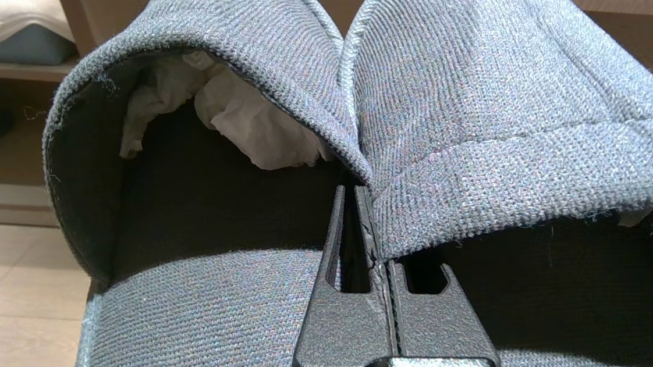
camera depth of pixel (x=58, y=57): 73.4 centimetres.
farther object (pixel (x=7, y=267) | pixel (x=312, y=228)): Pixel (x=7, y=267).
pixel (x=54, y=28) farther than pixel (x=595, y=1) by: 11.0 centimetres.
